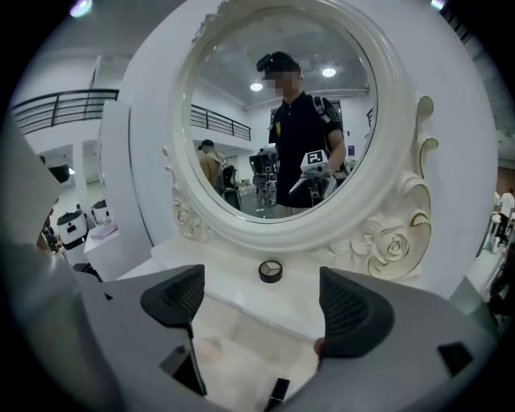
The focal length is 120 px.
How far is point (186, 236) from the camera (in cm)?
39.5
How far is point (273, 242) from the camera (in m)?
0.22
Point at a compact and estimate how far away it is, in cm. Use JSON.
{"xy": [269, 272], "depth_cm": 24.0}
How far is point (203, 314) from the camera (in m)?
0.22
